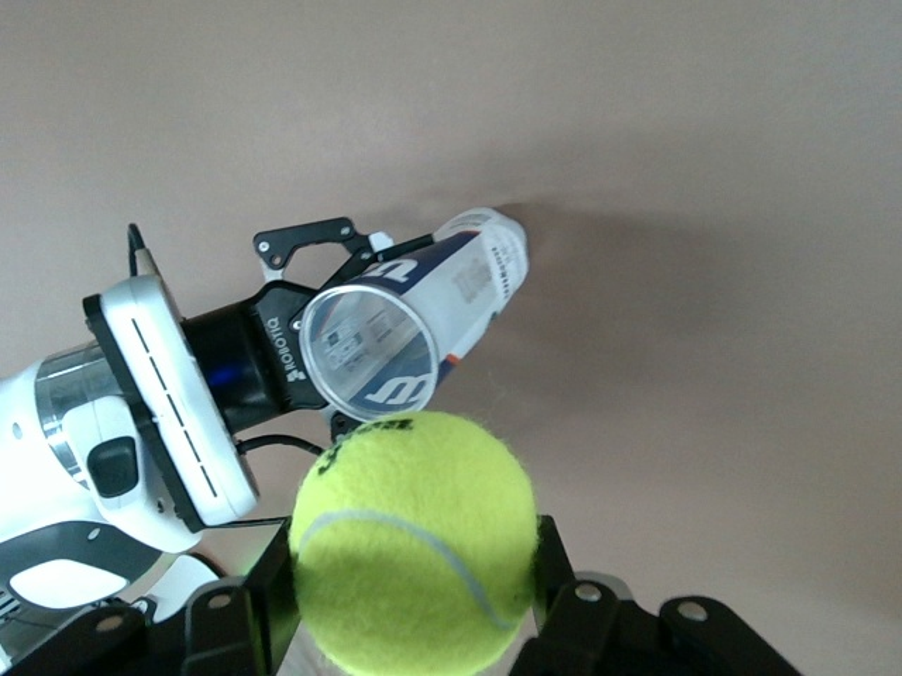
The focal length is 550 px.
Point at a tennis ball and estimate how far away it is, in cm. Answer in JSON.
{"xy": [413, 544], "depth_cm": 12.3}
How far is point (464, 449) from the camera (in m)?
0.14
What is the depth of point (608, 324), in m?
0.43
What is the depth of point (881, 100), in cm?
30.7
